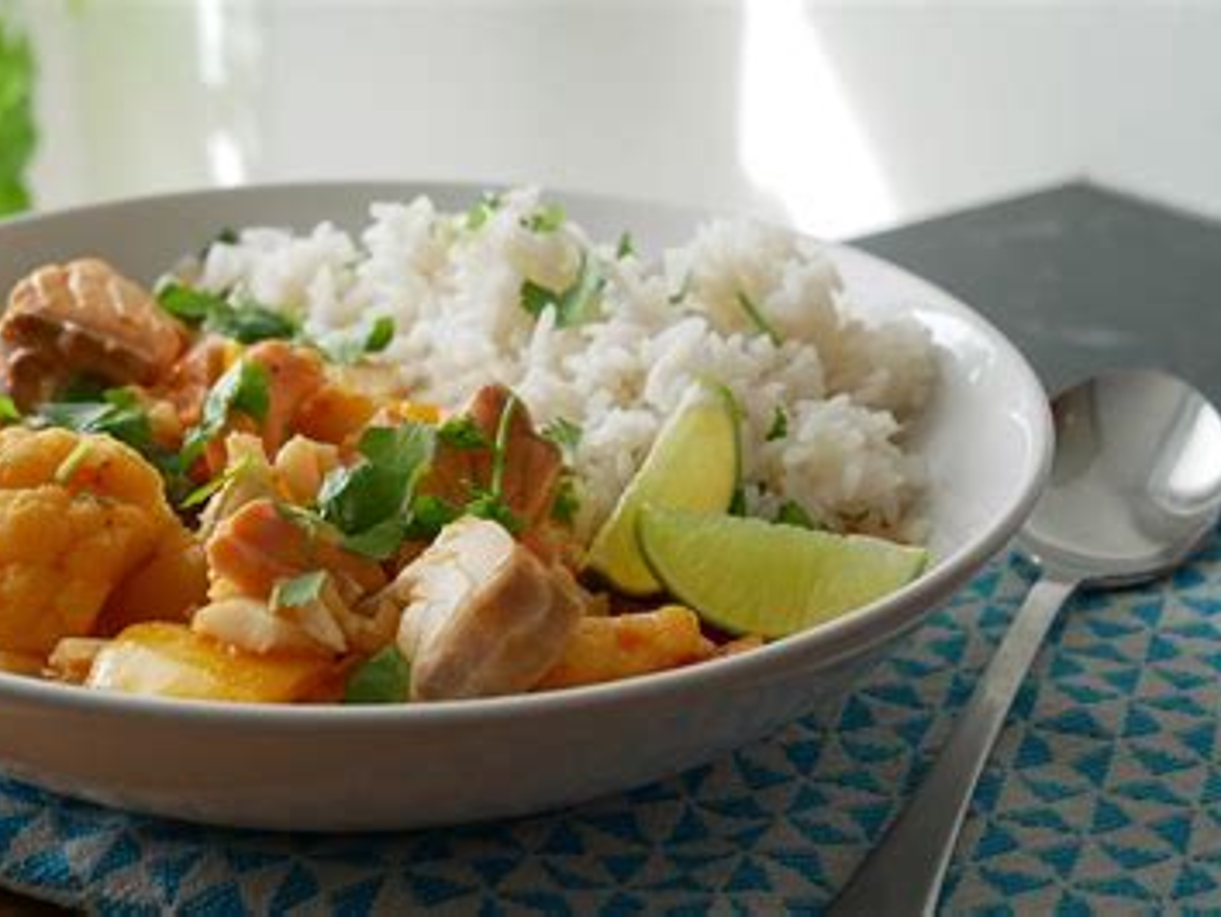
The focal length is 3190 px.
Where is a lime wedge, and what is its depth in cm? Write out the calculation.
Location: (770, 570)
Endpoints: (646, 556), (915, 577)
Size in pixels = √((915 - 646)² + (577 - 556)²) = 270 px
Physical size ≈ 4.6 cm
Depth = focal length · physical size / size in pixels = 3190 · 4.6 / 270 = 54.3 cm
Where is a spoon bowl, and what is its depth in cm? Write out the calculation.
Location: (1129, 480)
Endpoints: (1070, 577), (1184, 384)
Size in pixels = √((1184 - 1070)² + (577 - 384)²) = 224 px
Physical size ≈ 4.6 cm
Depth = focal length · physical size / size in pixels = 3190 · 4.6 / 224 = 65.5 cm
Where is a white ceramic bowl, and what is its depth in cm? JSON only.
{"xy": [298, 742], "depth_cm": 47.0}
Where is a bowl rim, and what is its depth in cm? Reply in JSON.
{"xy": [319, 718], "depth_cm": 46.6}
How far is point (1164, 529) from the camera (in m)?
0.63
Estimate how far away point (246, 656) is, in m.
0.50
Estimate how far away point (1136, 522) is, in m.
0.63
